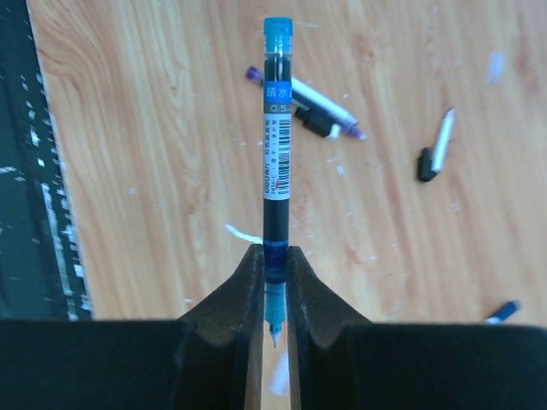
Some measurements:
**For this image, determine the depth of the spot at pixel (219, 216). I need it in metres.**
0.280 m or so.

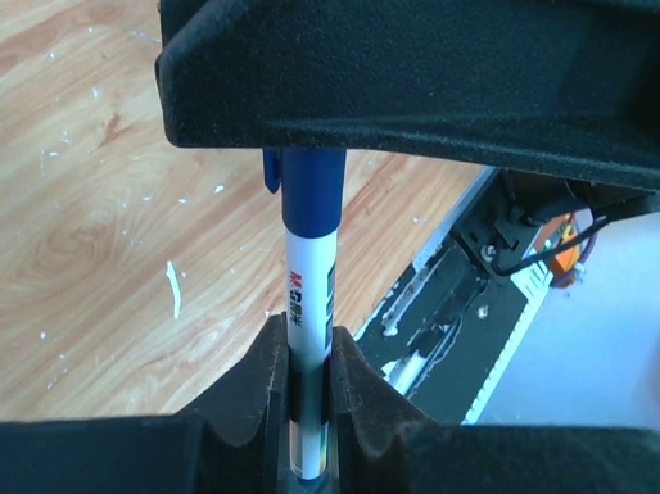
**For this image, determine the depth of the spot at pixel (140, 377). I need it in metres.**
0.274 m or so.

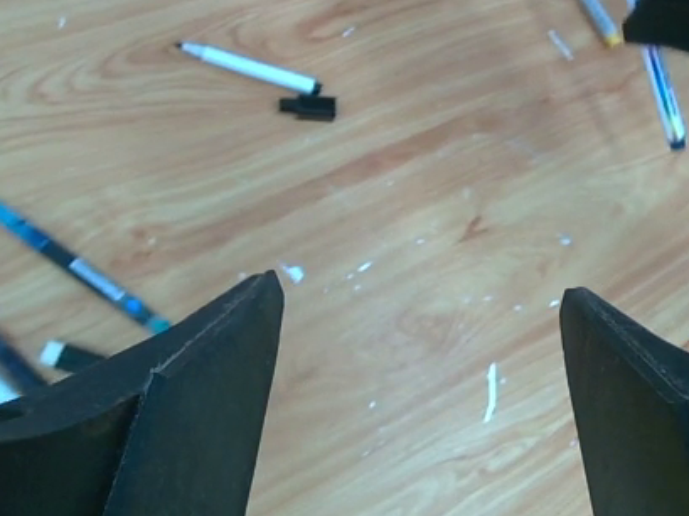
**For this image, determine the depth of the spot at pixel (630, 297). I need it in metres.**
0.425 m or so.

